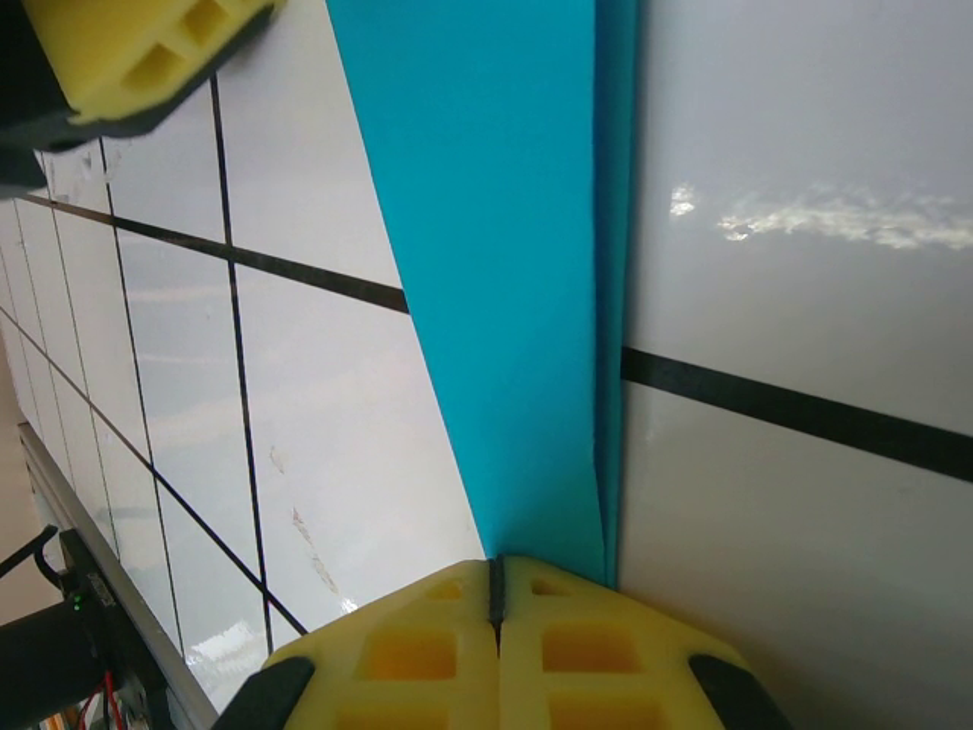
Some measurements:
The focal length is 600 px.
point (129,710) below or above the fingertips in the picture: below
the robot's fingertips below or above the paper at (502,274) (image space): below
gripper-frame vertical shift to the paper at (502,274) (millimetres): up by 49
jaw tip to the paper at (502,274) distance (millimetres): 49
